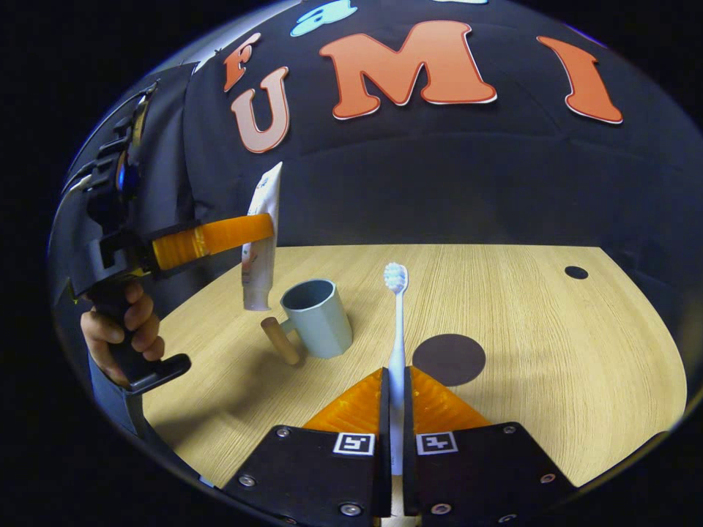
Question: Which would the camera see as farther away: the point at 518,213 or the point at 251,125?
Answer: the point at 251,125

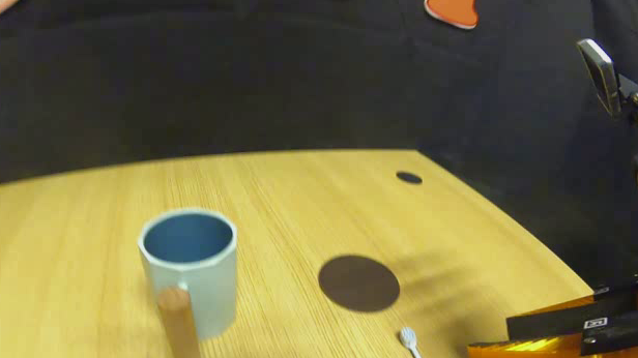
Question: Which would the camera see as farther away: the point at 121,97 or the point at 99,353?
Answer: the point at 121,97

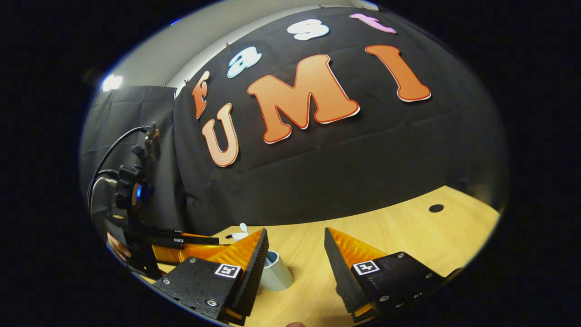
Question: Which would the camera see as farther away: the point at 183,110 or the point at 302,173?
Answer: the point at 183,110

